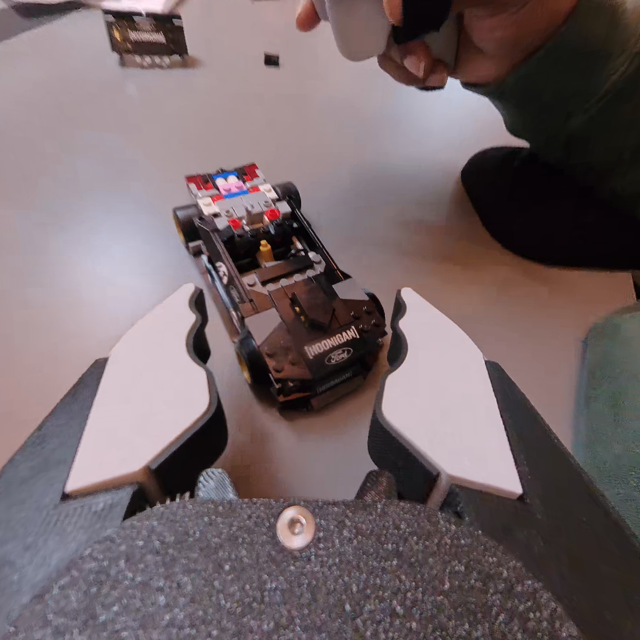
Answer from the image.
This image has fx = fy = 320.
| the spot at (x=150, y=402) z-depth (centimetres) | 7.2 |
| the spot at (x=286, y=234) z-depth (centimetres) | 18.5 |
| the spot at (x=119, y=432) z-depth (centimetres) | 6.5 |
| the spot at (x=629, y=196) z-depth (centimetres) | 26.1 |
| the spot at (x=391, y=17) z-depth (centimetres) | 14.6 |
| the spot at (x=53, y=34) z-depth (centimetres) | 26.9 |
